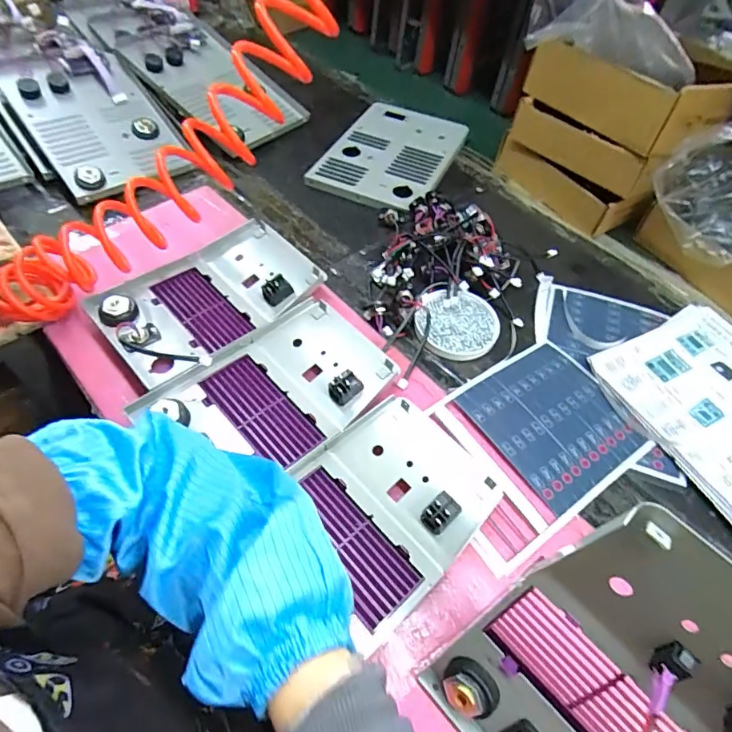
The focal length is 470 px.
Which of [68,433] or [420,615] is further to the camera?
[420,615]

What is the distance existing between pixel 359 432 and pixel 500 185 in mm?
525

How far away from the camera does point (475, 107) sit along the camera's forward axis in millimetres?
951

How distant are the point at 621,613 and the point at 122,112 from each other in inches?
36.45

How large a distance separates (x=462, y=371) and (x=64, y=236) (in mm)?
453

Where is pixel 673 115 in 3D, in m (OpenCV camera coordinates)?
(0.364, -0.296, 0.558)

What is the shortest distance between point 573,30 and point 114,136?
68.9 cm

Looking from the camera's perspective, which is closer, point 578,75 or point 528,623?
point 528,623

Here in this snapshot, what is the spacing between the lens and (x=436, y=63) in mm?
1014

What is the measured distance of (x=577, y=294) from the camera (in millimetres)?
621

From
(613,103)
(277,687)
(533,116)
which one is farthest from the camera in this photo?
(533,116)

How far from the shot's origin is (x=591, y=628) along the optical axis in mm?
275

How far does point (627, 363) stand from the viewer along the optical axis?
54.7cm

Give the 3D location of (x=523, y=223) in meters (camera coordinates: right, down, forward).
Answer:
(0.243, -0.221, 0.730)

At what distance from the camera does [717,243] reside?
61.9cm

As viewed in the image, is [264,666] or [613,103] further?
[613,103]

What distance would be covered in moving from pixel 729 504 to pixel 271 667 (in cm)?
45.0

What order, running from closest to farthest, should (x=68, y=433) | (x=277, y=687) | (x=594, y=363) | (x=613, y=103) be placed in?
(x=277, y=687)
(x=68, y=433)
(x=594, y=363)
(x=613, y=103)

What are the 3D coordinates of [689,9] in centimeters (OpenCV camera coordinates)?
(60.9, -67.1, 88.7)

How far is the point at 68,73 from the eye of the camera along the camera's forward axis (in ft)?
2.555

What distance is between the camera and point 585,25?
1.923 feet

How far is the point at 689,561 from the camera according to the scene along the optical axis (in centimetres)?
21.9

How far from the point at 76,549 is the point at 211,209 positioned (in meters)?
0.552
